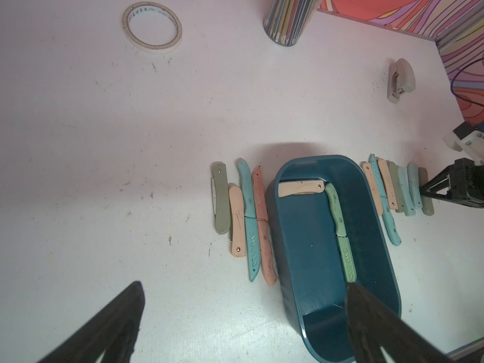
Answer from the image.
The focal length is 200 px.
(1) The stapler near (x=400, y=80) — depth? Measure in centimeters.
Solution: 46.9
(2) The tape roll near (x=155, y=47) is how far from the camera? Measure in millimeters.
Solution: 329
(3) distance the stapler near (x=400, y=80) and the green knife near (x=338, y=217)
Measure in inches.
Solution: 14.4
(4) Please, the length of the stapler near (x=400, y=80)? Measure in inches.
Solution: 3.5
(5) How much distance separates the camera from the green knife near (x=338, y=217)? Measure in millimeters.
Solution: 344
